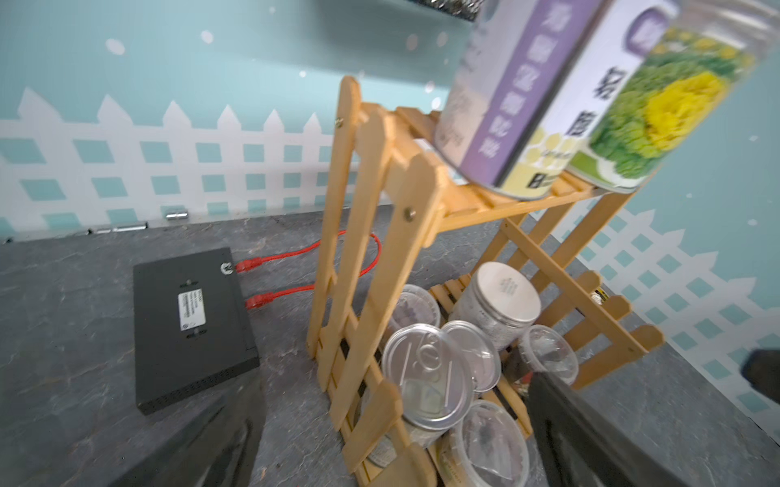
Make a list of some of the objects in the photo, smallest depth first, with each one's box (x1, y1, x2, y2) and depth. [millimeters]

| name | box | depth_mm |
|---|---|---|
| purple and white can | [434, 0, 679, 200] | 107 |
| wooden shelf rack | [307, 77, 664, 487] | 133 |
| clear plastic jar | [568, 0, 780, 193] | 137 |
| clear jar with metal lid | [368, 324, 474, 468] | 214 |
| white lidded jar | [438, 400, 529, 487] | 244 |
| white lidded jar | [442, 321, 501, 396] | 304 |
| white lidded jar | [449, 262, 541, 350] | 316 |
| white lidded jar | [382, 284, 441, 344] | 324 |
| white lidded jar | [503, 325, 578, 399] | 337 |
| red ethernet cable | [236, 231, 381, 310] | 338 |

